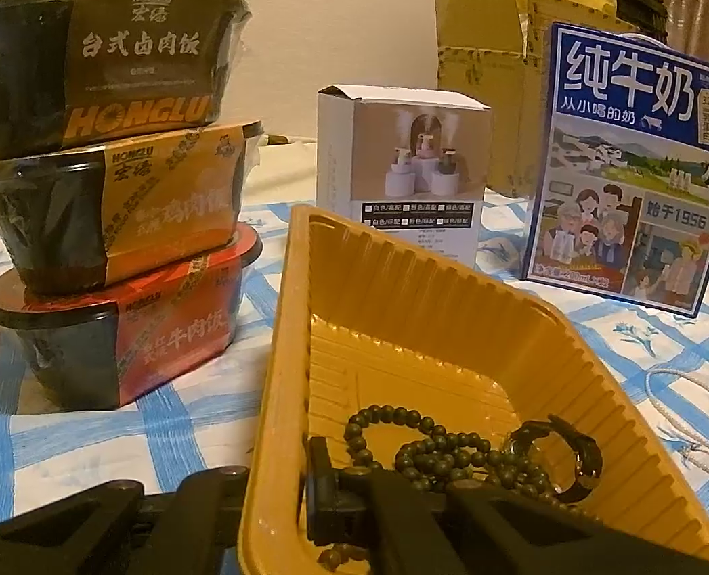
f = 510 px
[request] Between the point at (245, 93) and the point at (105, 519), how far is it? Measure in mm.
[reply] Around 1179 mm.
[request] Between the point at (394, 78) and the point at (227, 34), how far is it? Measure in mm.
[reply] Around 1068 mm.
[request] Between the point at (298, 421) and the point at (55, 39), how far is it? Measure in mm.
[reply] Around 214 mm.
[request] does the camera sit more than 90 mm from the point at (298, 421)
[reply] Yes.
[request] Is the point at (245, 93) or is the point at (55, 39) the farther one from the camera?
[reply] The point at (245, 93).
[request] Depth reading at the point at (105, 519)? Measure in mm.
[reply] Around 67 mm.
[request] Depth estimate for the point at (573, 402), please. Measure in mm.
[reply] Around 281 mm.
